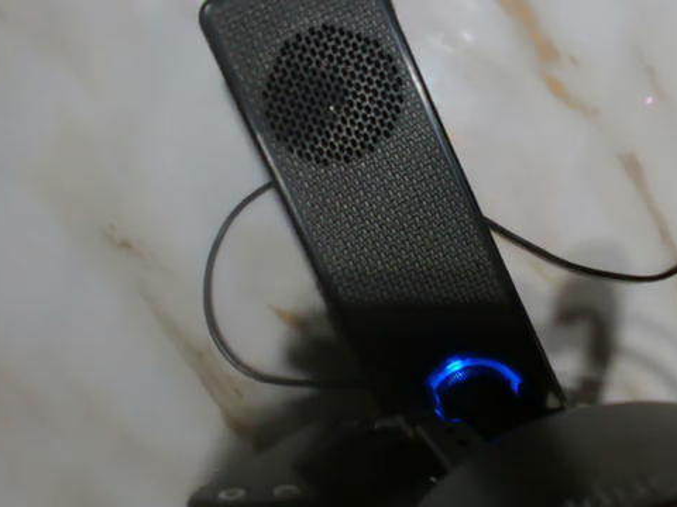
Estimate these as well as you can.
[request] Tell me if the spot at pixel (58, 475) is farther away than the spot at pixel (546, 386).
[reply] Yes
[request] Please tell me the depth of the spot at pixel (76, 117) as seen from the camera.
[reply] ~10.5 inches
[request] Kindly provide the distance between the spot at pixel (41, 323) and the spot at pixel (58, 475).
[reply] ~2.5 inches
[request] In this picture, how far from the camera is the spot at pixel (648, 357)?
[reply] ~10.4 inches
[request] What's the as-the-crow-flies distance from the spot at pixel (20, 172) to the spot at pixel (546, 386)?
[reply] ~8.7 inches
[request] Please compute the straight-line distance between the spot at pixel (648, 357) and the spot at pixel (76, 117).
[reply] ~10.1 inches
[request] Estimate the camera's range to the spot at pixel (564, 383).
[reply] ~10.5 inches
